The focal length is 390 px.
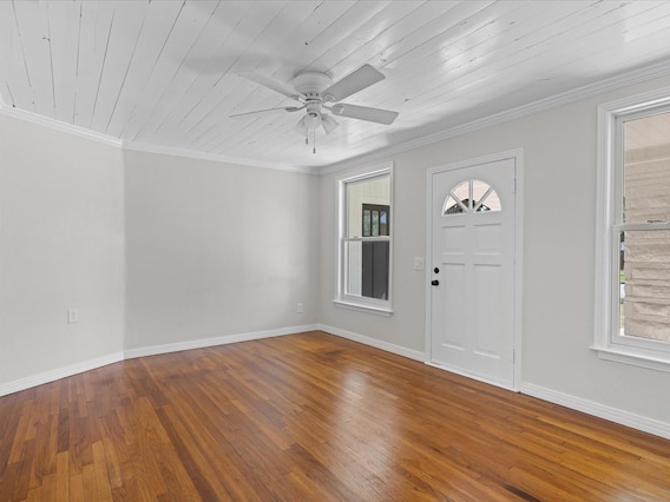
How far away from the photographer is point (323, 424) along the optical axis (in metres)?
2.67

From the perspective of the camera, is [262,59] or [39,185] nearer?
[262,59]

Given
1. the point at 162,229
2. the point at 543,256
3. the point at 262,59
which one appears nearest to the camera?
the point at 262,59

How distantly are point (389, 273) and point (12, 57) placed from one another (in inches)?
145

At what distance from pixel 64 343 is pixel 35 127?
77.9 inches

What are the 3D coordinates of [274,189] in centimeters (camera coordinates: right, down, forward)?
(-83, -85, 538)

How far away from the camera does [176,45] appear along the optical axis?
7.41ft

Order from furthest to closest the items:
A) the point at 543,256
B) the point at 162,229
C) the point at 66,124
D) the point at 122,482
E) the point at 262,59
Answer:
1. the point at 162,229
2. the point at 66,124
3. the point at 543,256
4. the point at 262,59
5. the point at 122,482

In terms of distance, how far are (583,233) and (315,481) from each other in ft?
8.16

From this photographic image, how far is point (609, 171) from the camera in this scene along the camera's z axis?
107 inches

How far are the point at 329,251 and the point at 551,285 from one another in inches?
124

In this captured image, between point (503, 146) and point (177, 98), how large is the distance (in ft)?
8.96

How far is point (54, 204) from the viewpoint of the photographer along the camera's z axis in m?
3.67

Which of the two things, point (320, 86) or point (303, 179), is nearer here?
point (320, 86)

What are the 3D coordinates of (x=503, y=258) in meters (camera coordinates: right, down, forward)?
(1.48, 0.07, 3.38)

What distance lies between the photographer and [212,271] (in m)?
4.88

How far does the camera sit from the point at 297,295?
18.4 ft

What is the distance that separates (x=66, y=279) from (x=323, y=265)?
121 inches

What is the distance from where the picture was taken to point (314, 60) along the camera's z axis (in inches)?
95.1

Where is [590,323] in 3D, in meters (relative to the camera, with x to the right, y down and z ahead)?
(1.87, 0.53, 2.78)

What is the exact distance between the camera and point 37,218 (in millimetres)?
3537

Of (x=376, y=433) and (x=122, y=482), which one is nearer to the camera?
(x=122, y=482)

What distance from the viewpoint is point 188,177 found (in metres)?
4.71
